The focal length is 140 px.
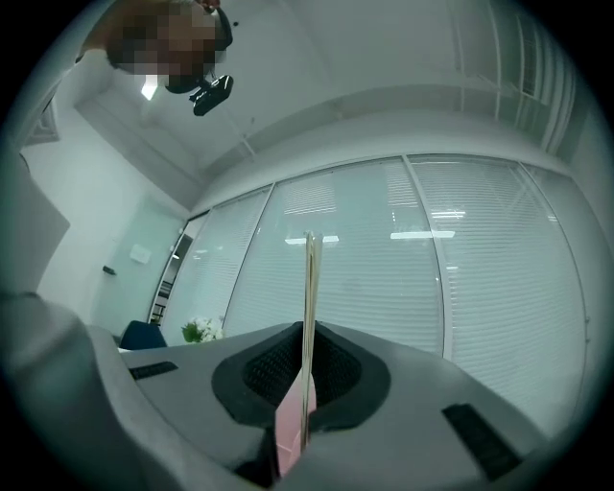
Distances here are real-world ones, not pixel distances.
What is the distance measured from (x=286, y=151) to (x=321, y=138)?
51.8 centimetres

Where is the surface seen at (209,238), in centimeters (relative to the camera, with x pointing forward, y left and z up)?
(145.2, 108.9, 8.4)

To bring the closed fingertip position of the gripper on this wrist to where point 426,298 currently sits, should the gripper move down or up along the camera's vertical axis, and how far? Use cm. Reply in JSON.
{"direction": "down", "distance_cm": 15.1}

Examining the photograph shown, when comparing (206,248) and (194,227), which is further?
(194,227)

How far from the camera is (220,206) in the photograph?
1.818 meters

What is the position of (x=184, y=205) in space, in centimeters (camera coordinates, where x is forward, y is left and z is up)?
(235.3, 244.7, 80.6)

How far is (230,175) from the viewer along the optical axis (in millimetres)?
2376

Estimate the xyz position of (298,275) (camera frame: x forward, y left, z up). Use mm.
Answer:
(734, 40, -154)

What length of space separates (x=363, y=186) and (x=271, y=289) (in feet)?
2.783

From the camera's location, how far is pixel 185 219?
7.636ft

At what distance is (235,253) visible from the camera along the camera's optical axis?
3.495ft

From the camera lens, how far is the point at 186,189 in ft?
7.805

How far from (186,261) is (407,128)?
2.917 meters

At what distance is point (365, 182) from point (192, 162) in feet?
11.663

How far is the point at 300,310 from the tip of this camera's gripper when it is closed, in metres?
0.581

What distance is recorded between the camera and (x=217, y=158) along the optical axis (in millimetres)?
2420

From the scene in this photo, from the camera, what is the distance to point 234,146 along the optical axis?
218.0 cm

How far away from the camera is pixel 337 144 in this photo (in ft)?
4.401

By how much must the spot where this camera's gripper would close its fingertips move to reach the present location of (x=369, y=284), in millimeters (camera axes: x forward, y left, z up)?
(465, -273, -110)

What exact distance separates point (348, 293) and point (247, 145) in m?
2.254

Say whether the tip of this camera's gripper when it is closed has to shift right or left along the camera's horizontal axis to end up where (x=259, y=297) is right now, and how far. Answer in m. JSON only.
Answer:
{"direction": "left", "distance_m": 0.255}

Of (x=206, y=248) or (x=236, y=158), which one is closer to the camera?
(x=206, y=248)

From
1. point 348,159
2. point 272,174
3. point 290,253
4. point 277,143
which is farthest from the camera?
point 277,143

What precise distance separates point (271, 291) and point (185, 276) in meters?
1.265

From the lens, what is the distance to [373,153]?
1.030 meters

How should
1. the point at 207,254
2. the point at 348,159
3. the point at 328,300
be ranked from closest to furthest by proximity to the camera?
the point at 328,300 → the point at 348,159 → the point at 207,254
